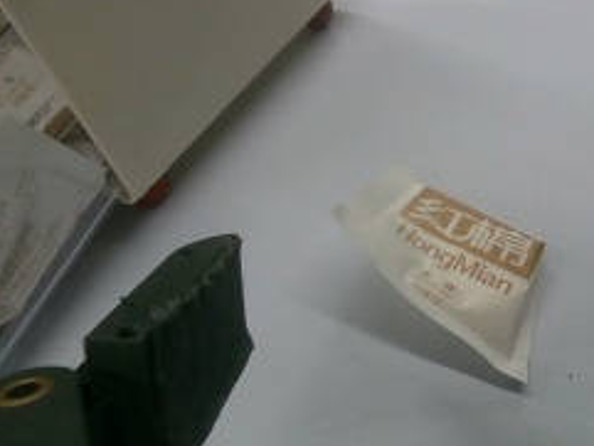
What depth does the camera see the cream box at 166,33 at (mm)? 174 millimetres
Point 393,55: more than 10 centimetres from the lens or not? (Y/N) Y
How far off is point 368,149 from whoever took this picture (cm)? 20.3 centimetres
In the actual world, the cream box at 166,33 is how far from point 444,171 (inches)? 4.0 inches
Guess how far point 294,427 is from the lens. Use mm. 144 millimetres
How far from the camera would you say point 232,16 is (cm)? 19.6 centimetres
